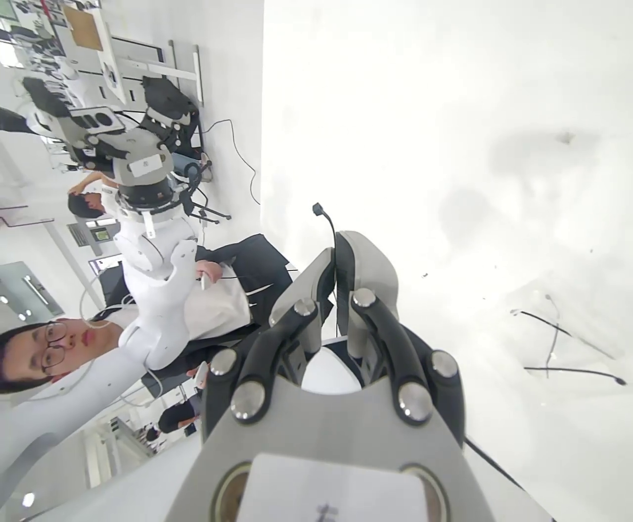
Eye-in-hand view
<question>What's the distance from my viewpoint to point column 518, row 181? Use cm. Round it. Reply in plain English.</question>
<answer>The depth of point column 518, row 181 is 23cm.</answer>
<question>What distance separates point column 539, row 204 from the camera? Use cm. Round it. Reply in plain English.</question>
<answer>Relative to the camera, point column 539, row 204 sits at a depth of 22cm.</answer>
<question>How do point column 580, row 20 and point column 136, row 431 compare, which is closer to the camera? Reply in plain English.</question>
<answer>In the comparison between point column 580, row 20 and point column 136, row 431, the closer to the camera is point column 580, row 20.</answer>
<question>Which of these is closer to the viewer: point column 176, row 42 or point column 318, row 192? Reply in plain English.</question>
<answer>Depth-wise, of point column 176, row 42 and point column 318, row 192, the nearer is point column 318, row 192.</answer>
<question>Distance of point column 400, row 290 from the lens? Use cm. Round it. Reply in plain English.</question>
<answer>From the viewpoint of this photo, point column 400, row 290 is 37cm away.</answer>
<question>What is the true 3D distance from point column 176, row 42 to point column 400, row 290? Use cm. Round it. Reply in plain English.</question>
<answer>The actual distance between point column 176, row 42 and point column 400, row 290 is close to 329cm.</answer>
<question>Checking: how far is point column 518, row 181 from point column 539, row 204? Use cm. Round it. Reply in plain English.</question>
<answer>The vector from point column 518, row 181 to point column 539, row 204 has a length of 3cm.</answer>
